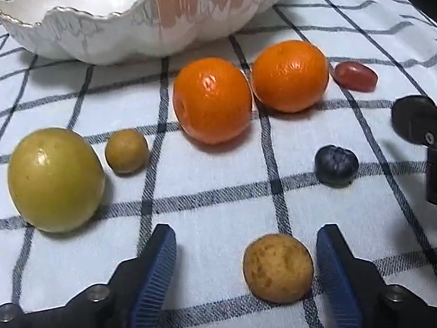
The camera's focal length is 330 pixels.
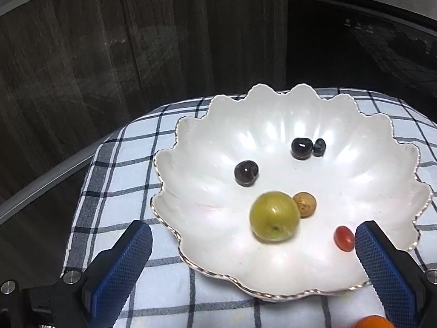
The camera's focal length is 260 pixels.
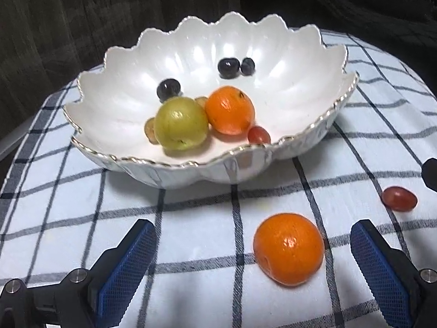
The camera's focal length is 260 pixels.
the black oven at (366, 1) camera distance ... 0.428 m
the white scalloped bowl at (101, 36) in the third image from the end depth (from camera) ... 0.176 m
